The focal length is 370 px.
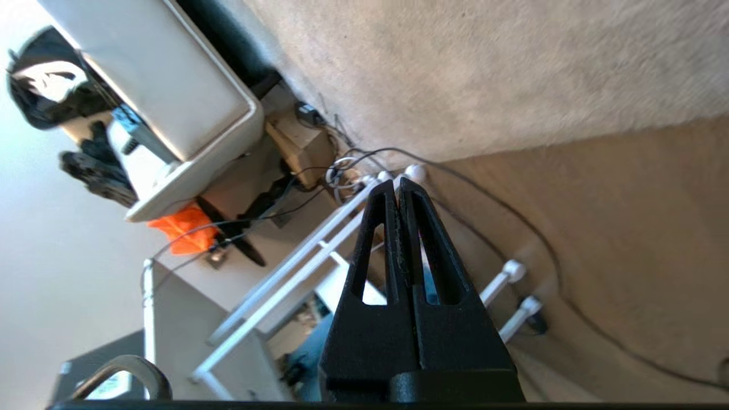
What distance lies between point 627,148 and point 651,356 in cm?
57.5

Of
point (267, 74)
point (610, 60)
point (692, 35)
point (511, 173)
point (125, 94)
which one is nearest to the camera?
point (692, 35)

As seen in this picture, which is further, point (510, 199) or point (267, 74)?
point (267, 74)

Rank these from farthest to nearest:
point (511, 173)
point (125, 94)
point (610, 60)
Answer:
point (125, 94) > point (511, 173) > point (610, 60)

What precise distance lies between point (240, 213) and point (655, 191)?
1.73m

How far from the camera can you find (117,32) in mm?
1054

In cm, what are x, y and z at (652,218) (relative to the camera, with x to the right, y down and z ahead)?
(37.2, 1.0, 47.7)

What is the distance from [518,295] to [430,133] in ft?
1.98

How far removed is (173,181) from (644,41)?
116.9cm

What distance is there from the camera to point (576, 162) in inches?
19.91

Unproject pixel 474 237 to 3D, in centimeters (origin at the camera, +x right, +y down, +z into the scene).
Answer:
(29.7, 7.1, 101.6)

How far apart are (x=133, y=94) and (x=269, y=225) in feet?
3.40

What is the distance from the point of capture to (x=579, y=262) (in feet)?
2.28

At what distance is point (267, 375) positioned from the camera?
1.24 metres

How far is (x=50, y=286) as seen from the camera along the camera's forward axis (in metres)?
1.64

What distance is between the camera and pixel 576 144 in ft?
1.57

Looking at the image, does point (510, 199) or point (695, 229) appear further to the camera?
point (510, 199)

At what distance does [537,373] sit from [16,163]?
2.34 meters

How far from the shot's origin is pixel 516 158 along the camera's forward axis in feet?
1.98

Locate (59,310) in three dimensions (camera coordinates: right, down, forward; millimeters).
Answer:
(-1400, 454, 1678)

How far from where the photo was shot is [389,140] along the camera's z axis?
96.8cm

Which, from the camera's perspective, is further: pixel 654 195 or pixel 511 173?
pixel 511 173

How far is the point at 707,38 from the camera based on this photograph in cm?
28.6
